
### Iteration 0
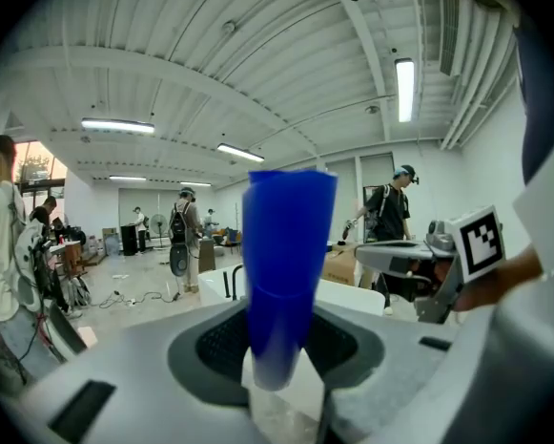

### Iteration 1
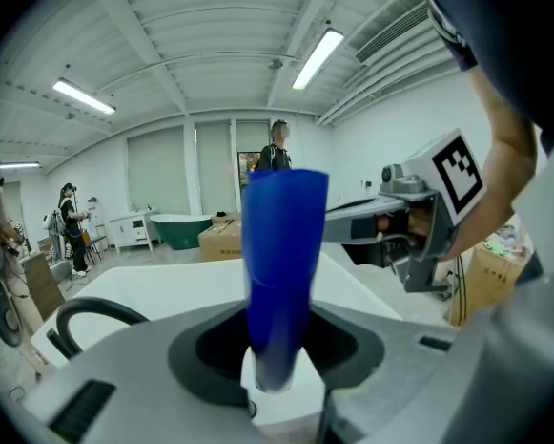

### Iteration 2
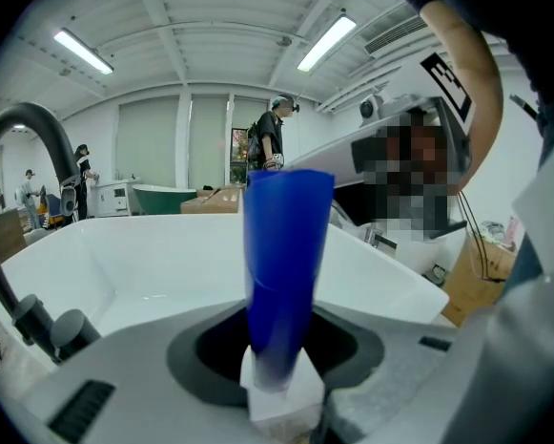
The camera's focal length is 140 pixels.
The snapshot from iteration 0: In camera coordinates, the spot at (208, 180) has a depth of 4.86 meters.
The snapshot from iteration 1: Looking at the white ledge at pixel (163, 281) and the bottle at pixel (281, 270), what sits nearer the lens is the bottle.
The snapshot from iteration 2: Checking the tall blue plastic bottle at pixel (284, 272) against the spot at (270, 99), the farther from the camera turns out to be the spot at (270, 99).
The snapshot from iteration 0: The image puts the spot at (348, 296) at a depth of 0.94 meters.
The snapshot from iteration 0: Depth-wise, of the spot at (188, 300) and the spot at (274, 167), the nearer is the spot at (188, 300).
